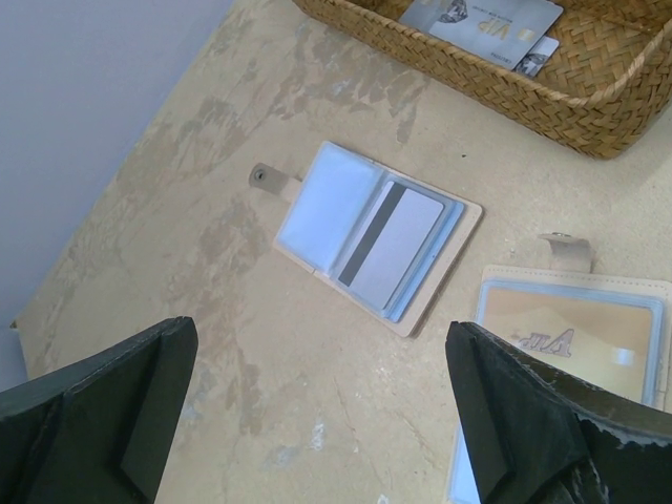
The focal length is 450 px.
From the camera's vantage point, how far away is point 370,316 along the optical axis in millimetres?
339

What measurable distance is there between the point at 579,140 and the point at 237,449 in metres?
0.342

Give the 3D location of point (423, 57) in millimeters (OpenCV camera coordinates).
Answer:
(63, -139, 321)

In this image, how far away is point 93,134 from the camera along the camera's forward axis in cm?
56.4

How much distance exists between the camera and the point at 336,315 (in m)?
0.355

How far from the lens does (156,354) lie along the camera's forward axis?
117mm

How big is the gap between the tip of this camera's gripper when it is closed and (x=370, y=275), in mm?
188

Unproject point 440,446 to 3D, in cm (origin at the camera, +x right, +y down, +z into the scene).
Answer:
(6.7, 12.4, 28.7)

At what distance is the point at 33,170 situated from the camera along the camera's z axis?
55.3 centimetres

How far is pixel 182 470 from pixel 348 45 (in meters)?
0.417

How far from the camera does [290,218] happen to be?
0.391 metres

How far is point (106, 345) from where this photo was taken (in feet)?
1.699

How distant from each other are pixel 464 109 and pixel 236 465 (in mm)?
336

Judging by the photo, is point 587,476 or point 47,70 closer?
point 587,476

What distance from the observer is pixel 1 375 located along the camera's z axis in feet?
1.994

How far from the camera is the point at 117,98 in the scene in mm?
551

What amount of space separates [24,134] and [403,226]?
1.523ft

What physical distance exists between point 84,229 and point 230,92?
28.7cm

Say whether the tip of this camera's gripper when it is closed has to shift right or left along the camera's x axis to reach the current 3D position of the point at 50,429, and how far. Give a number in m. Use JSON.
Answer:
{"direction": "left", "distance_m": 0.042}

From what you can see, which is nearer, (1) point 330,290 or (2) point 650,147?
(2) point 650,147

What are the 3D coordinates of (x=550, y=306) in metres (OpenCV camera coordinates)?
(0.126, 0.032, 0.262)

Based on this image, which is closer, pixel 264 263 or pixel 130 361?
pixel 130 361

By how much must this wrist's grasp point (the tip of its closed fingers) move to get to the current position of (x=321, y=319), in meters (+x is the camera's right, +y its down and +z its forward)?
(-0.006, 0.029, 0.213)

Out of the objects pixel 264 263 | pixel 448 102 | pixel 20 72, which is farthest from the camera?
pixel 20 72

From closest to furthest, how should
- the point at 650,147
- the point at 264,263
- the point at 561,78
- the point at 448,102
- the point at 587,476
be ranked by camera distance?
the point at 587,476
the point at 650,147
the point at 561,78
the point at 448,102
the point at 264,263

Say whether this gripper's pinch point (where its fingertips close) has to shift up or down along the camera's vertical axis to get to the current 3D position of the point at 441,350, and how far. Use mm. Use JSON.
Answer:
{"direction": "down", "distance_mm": 41}

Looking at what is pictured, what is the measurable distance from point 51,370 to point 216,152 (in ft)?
1.157
